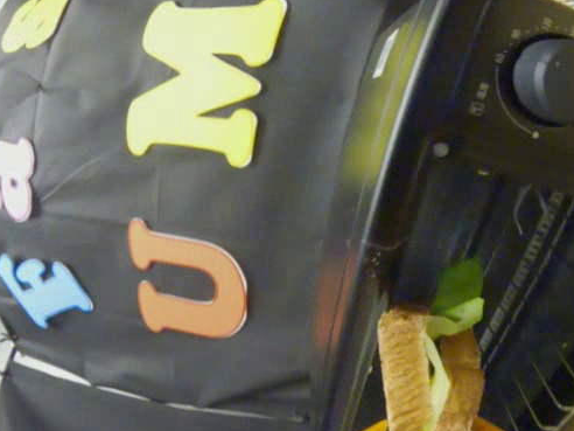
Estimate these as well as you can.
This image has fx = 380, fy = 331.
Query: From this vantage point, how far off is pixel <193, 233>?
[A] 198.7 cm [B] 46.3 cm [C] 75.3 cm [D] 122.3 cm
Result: C
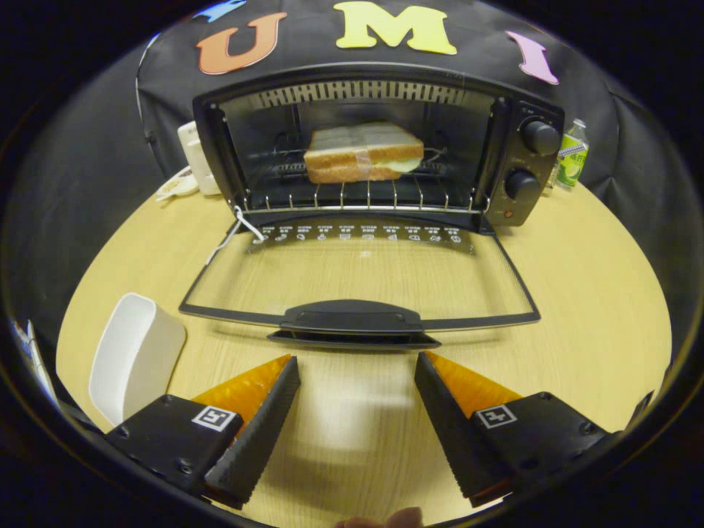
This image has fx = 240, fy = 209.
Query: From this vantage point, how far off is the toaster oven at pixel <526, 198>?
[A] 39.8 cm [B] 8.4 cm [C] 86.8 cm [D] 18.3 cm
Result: D
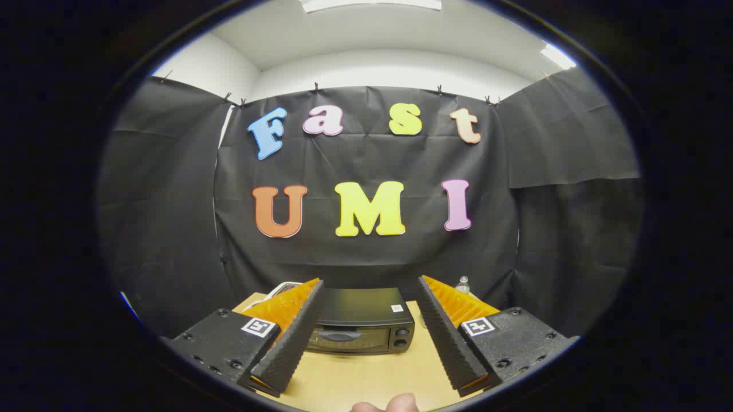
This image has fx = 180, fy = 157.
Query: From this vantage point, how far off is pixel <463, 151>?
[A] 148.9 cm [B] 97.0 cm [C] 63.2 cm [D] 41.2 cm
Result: B
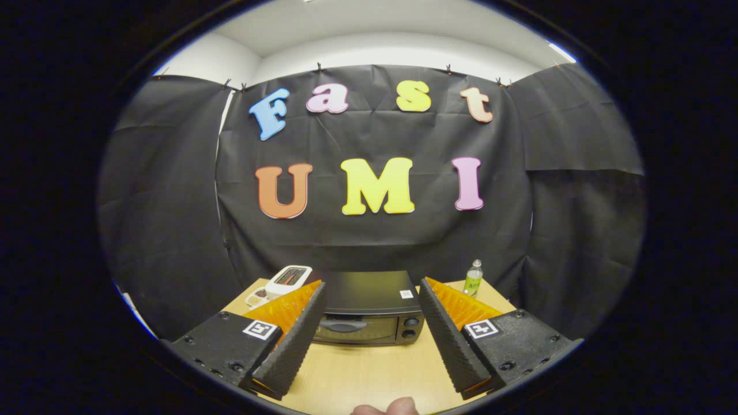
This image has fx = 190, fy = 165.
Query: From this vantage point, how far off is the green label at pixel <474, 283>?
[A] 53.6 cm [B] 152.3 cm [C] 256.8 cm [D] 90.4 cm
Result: A
